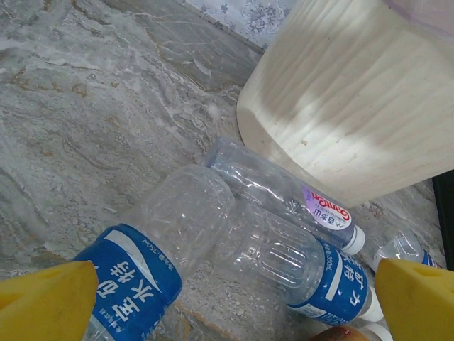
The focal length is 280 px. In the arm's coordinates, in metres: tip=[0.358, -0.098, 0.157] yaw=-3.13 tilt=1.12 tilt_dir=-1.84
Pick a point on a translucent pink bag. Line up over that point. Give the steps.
Translucent pink bag: pixel (434, 14)
Going straight down, the gripper lands at: (159, 308)
Offset right in the image ≈ 0.090 m
Offset up in the image ≈ 0.137 m
Image right, in the arm's axes = (cos(yaw), sin(yaw)) = (cos(-3.13), sin(-3.13)) = (-1.000, -0.012)
Image up, in the arm's axes = (-sin(yaw), cos(yaw)) = (0.012, -1.000)
Move = offset right × image right + offset up × image up = 0.090 × (-1.000, -0.012) + 0.137 × (0.012, -1.000) = (-0.088, -0.138) m
Goal = tip + move = (0.358, -0.098) + (-0.088, -0.138) = (0.270, -0.236) m
Length of the move = √((-0.088)² + (-0.138)²) = 0.164 m
Lined up before moving (within 0.02 m)? 0.164 ≥ 0.02, so no
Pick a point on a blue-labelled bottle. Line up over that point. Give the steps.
Blue-labelled bottle: pixel (144, 256)
Going straight down, the gripper lands at: (159, 308)
Offset right in the image ≈ -0.015 m
Offset up in the image ≈ 0.025 m
Image right, in the arm's axes = (cos(yaw), sin(yaw)) = (cos(-3.13), sin(-3.13)) = (-1.000, -0.012)
Image up, in the arm's axes = (-sin(yaw), cos(yaw)) = (0.012, -1.000)
Move = offset right × image right + offset up × image up = -0.015 × (-1.000, -0.012) + 0.025 × (0.012, -1.000) = (0.015, -0.025) m
Goal = tip + move = (0.358, -0.098) + (0.015, -0.025) = (0.373, -0.123) m
Length of the move = √(0.015² + (-0.025)²) = 0.029 m
Lined up before moving (within 0.02 m)? 0.029 ≥ 0.02, so no
